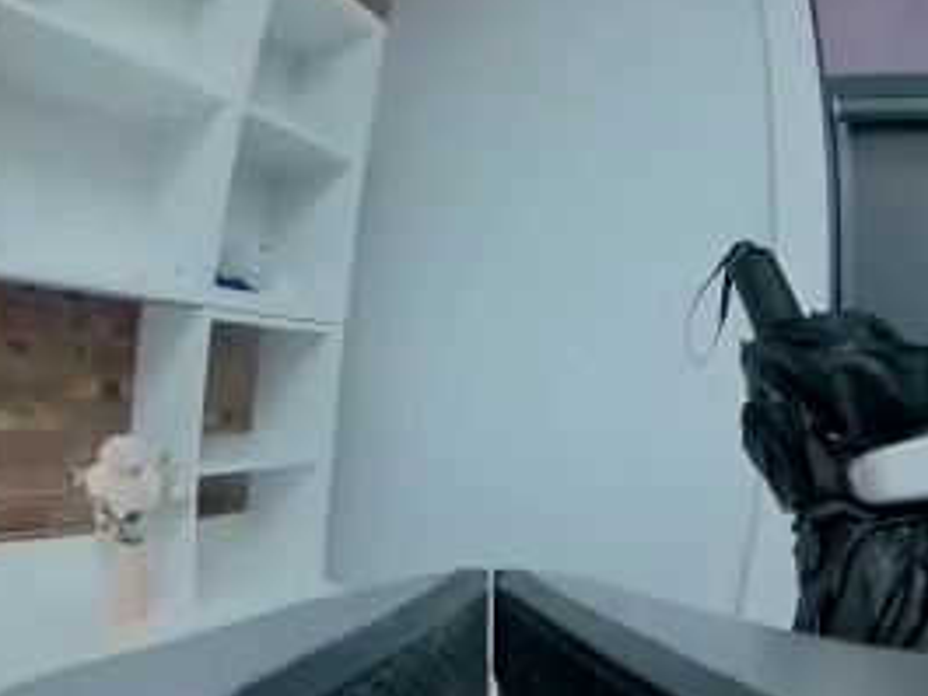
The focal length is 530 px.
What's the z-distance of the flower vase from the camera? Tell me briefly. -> The estimated depth of the flower vase from the camera is 67 cm.
